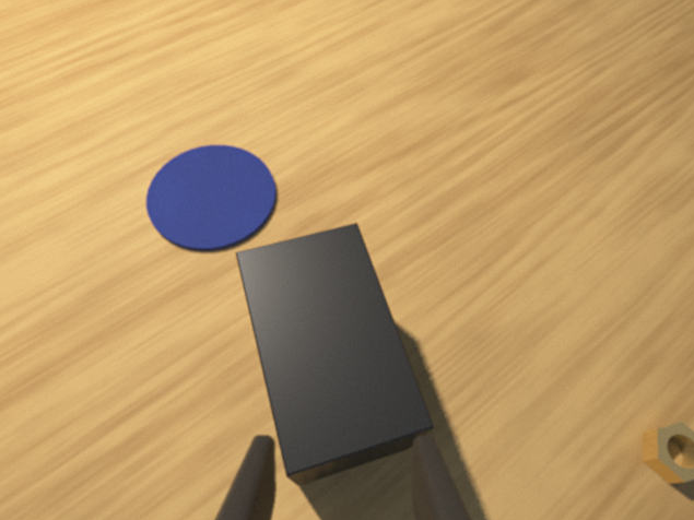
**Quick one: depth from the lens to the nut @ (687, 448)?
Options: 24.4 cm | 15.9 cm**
24.4 cm

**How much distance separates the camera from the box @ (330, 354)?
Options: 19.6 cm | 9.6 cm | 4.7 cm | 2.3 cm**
19.6 cm

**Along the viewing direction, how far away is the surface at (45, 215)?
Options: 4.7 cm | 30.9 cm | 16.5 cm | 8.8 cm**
30.9 cm

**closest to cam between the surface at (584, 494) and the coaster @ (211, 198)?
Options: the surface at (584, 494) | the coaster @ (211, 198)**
the surface at (584, 494)

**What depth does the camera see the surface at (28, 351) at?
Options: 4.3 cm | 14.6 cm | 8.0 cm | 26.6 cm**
26.6 cm

